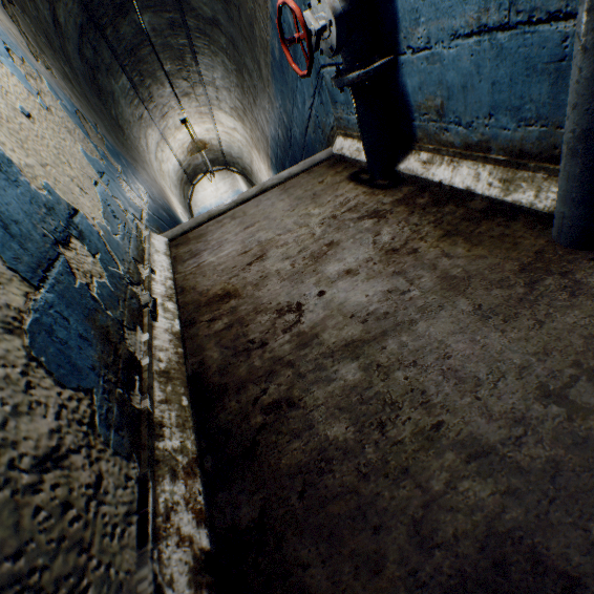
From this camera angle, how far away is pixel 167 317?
1631 mm

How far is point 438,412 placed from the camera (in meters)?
0.88

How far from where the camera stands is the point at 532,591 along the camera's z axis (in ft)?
1.91

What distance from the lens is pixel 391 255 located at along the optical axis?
149cm

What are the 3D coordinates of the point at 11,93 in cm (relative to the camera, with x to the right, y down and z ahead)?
(-122, -87, 148)

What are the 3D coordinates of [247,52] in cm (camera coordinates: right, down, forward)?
(-55, -269, 376)

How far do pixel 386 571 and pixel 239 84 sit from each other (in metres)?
5.23

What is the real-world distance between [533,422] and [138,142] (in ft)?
17.6

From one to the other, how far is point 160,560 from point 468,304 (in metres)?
1.11

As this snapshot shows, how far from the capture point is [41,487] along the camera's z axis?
59cm

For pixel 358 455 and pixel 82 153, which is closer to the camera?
pixel 358 455

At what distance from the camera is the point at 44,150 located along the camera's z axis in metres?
1.49

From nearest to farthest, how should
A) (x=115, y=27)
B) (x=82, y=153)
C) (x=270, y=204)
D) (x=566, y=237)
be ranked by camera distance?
(x=566, y=237) → (x=82, y=153) → (x=270, y=204) → (x=115, y=27)

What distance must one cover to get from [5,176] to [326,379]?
1186 millimetres

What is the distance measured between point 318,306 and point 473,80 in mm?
1139

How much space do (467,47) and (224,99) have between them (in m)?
4.60

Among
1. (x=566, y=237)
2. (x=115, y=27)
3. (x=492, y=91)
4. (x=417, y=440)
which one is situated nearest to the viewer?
(x=417, y=440)

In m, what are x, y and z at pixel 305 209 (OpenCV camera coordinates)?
(0.06, -0.57, 2.21)

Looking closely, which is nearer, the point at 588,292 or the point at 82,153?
the point at 588,292

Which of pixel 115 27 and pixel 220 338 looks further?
pixel 115 27

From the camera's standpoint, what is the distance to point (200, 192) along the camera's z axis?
423 inches

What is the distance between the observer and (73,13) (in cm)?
310

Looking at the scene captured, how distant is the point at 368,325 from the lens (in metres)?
1.22
